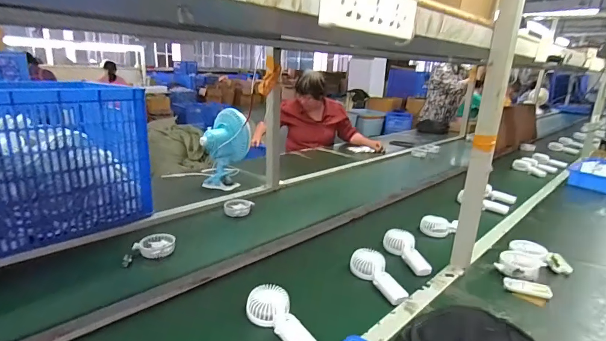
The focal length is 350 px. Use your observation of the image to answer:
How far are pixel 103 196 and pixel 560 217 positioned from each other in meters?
1.934

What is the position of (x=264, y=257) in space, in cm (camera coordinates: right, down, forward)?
(-10.4, 23.6, 95.7)

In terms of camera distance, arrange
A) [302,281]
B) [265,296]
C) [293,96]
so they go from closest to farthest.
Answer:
[265,296] → [302,281] → [293,96]

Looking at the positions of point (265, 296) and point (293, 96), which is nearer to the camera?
point (265, 296)

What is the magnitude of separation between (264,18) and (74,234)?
1022 millimetres

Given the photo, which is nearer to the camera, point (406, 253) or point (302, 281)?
point (302, 281)

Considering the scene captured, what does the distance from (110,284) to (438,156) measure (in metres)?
2.181

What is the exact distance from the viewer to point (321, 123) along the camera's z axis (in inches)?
99.57

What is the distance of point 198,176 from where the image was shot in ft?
5.614

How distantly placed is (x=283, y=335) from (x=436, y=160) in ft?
6.635

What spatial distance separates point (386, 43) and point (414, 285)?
5.165 feet

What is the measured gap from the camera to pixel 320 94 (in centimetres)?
248.3

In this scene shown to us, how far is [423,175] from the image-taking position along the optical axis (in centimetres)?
236.2

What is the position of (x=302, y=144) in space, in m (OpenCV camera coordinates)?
(-0.002, -0.190, 2.551)

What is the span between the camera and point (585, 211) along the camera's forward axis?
160.5 cm

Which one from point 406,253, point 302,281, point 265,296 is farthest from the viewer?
point 406,253

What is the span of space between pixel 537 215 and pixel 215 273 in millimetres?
1672

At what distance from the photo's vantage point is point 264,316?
715 mm

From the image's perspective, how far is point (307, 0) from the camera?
1.269 ft

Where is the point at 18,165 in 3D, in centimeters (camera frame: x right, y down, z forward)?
(-71.5, -1.3, 88.8)

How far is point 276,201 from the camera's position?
1584 mm

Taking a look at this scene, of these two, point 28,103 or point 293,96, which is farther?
point 293,96

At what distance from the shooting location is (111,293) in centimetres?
85.6
